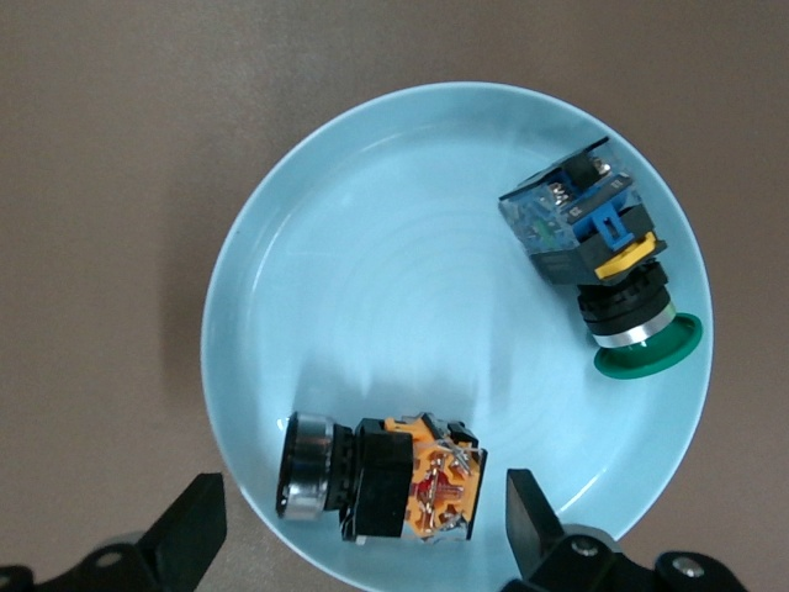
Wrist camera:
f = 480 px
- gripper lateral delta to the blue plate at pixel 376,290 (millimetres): right by 2
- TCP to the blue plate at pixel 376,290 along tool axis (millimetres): 20
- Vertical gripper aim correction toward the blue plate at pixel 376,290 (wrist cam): up
